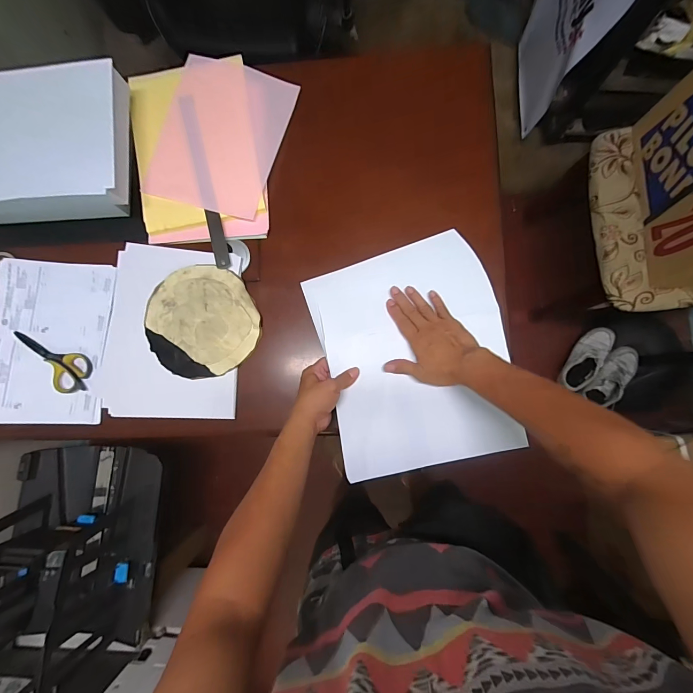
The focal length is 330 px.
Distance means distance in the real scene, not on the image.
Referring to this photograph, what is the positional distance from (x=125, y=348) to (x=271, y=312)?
0.26 meters

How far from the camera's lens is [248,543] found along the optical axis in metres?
0.34

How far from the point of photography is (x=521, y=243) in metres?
1.31

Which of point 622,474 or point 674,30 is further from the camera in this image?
point 674,30

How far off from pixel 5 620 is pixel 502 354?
1.29 meters

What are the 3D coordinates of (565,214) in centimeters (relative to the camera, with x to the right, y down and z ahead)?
(77.1, -46.4, 117.2)

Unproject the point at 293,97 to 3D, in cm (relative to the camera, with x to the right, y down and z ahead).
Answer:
(-9.4, -44.1, 58.9)

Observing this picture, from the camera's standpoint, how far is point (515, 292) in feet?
4.44

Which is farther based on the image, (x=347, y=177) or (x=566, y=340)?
(x=566, y=340)

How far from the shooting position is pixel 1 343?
59.0 cm

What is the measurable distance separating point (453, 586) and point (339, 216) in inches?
21.59

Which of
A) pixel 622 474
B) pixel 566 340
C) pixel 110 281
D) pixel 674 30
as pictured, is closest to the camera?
pixel 622 474

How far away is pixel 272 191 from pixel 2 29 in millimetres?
1223

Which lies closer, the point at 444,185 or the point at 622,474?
the point at 622,474

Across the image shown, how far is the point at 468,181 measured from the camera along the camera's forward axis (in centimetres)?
55.3

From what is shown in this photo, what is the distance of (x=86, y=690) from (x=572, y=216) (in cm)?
189.5

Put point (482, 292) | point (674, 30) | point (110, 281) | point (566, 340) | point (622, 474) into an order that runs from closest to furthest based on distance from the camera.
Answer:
1. point (622, 474)
2. point (482, 292)
3. point (110, 281)
4. point (674, 30)
5. point (566, 340)

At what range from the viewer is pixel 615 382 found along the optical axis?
110.6 cm

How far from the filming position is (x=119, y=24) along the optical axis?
4.476ft

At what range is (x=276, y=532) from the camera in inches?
14.41

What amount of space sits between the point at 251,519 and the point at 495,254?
20.16 inches

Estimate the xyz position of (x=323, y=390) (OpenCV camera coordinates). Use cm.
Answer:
(-3.2, 6.1, 46.9)

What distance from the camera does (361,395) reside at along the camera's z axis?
0.50 m
